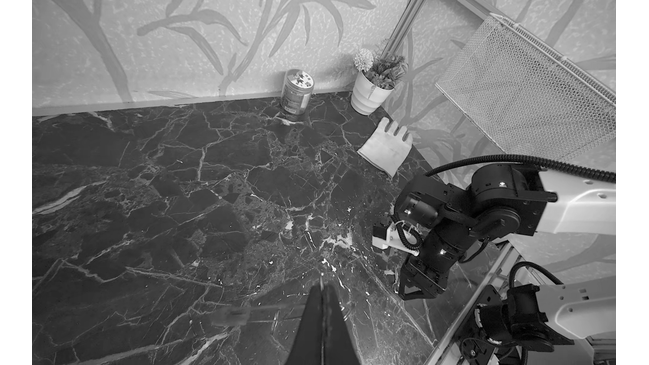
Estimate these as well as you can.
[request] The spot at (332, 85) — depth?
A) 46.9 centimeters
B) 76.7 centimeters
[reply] B) 76.7 centimeters
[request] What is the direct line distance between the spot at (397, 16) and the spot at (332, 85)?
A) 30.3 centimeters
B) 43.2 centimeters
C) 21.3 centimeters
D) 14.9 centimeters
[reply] A) 30.3 centimeters
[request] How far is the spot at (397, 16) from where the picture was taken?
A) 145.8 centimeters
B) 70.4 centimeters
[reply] B) 70.4 centimeters
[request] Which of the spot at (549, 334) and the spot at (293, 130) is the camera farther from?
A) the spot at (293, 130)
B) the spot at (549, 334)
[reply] A) the spot at (293, 130)
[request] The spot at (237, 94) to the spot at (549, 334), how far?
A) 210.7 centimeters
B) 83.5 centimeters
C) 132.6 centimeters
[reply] B) 83.5 centimeters
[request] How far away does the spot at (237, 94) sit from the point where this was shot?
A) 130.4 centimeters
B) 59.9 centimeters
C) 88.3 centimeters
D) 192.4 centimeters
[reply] B) 59.9 centimeters
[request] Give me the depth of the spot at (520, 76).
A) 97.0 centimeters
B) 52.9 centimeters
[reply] B) 52.9 centimeters
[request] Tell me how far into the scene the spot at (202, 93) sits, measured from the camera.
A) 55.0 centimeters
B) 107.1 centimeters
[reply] A) 55.0 centimeters
